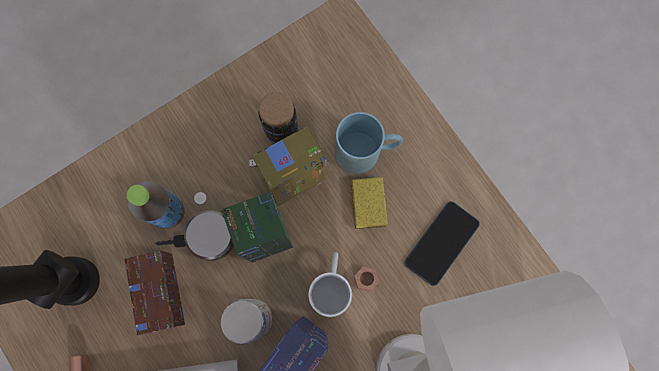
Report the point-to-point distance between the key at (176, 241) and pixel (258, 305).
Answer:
Straight line: 22.4 cm.
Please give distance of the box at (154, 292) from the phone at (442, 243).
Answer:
~49.4 cm
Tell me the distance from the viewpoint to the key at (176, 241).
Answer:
Estimated at 102.4 cm.
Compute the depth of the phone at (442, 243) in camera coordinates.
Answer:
That's 102.1 cm.
